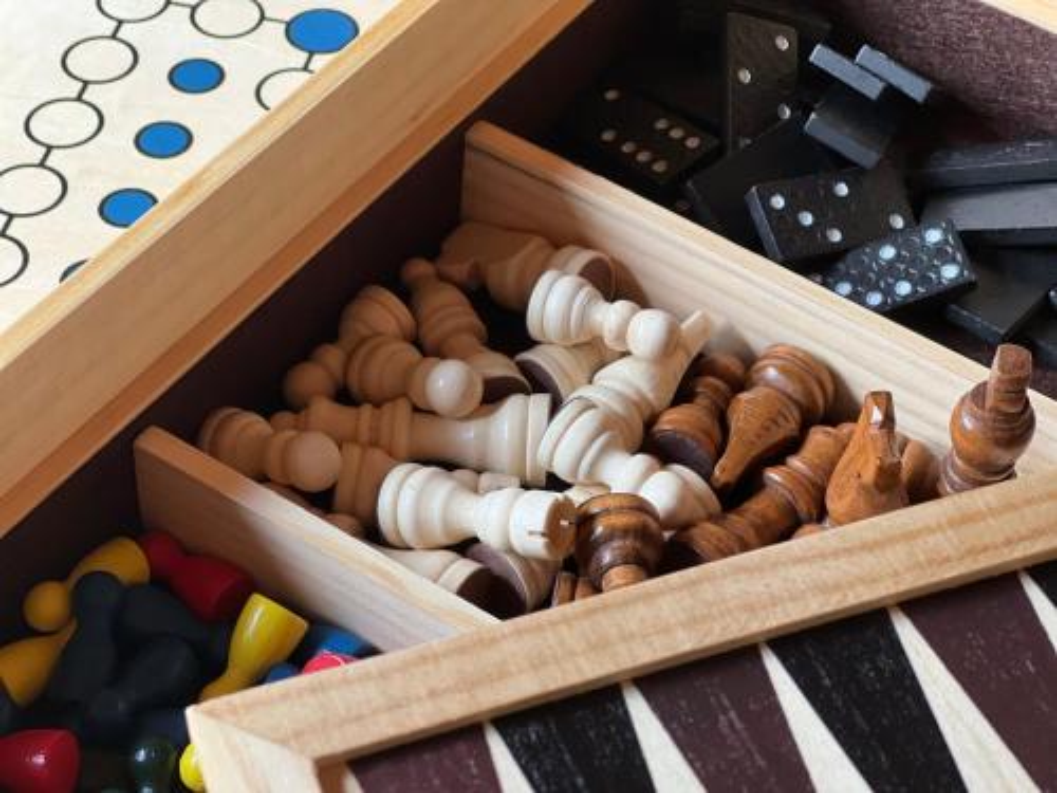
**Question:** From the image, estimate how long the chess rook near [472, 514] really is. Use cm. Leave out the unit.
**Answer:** 3.7

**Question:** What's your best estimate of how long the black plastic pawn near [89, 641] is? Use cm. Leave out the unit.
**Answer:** 2.4

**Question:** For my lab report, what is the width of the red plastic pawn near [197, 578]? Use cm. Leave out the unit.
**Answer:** 1.0

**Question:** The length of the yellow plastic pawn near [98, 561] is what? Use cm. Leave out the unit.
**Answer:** 2.5

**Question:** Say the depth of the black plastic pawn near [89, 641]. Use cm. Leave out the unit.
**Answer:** 51.5

